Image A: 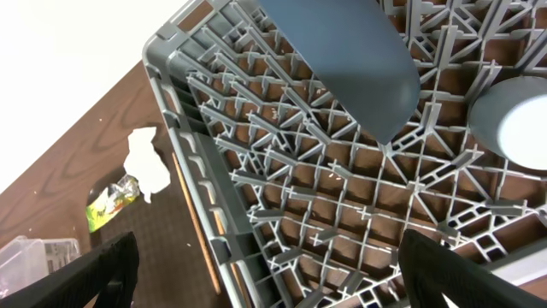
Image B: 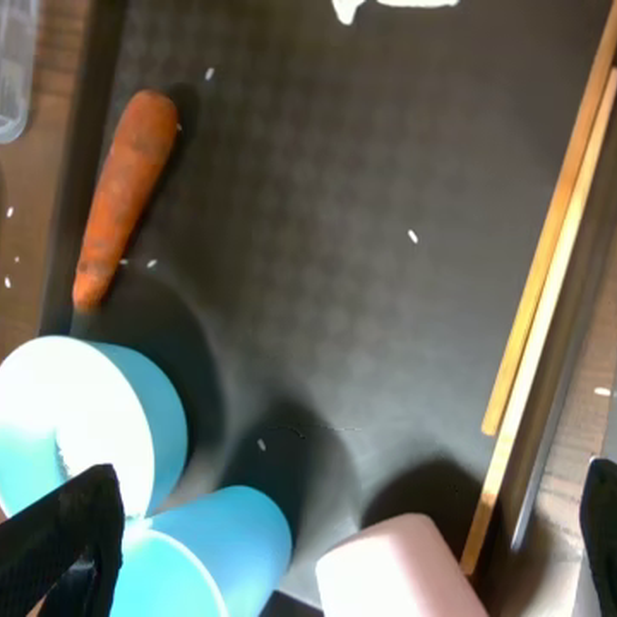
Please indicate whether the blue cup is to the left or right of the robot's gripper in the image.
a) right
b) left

b

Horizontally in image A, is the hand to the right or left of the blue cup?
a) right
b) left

b

